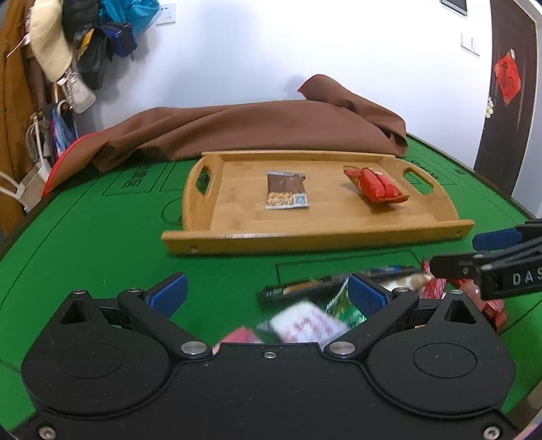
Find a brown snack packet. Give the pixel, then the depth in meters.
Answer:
(286, 190), 0.325 meters

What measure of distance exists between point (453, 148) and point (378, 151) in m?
0.996

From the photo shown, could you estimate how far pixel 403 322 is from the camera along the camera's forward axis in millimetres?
76

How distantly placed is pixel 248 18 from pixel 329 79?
43.3 centimetres

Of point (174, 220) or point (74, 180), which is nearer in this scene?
point (174, 220)

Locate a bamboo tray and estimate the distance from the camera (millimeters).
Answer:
[237,237], 233 millimeters

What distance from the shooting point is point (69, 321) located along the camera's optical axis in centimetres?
6.6

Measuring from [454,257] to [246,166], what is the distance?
1.148ft

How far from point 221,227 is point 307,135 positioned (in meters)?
0.327

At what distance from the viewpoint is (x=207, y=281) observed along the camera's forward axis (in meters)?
0.220

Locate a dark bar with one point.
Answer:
(325, 284)

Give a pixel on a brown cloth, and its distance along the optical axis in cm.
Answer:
(257, 125), 52.1 cm

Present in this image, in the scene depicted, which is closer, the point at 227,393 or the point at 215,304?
the point at 227,393

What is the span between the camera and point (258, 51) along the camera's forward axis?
83.8 centimetres

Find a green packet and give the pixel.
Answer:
(349,306)

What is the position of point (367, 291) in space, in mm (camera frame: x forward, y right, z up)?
(112, 47, -38)

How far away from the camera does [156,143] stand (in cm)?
44.3

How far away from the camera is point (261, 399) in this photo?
4.3cm

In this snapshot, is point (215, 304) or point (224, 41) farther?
point (224, 41)

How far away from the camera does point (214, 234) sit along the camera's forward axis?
0.232m

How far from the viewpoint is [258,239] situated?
23.6 centimetres

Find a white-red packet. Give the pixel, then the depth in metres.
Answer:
(305, 323), 0.152 metres

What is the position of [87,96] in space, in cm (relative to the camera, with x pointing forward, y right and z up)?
(55.0, -54.9, 35.3)
